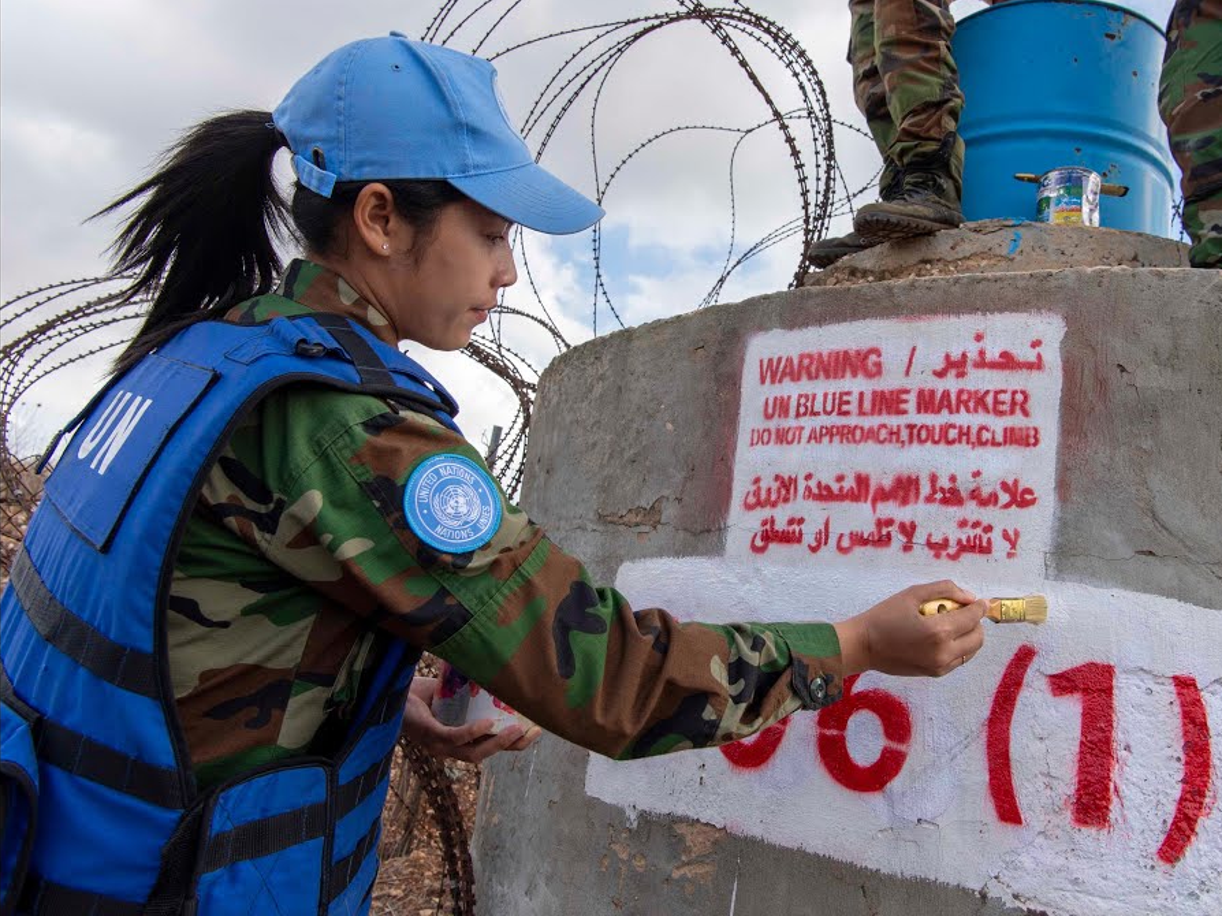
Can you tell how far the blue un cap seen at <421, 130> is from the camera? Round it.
93 cm
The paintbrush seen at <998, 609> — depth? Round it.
111 cm
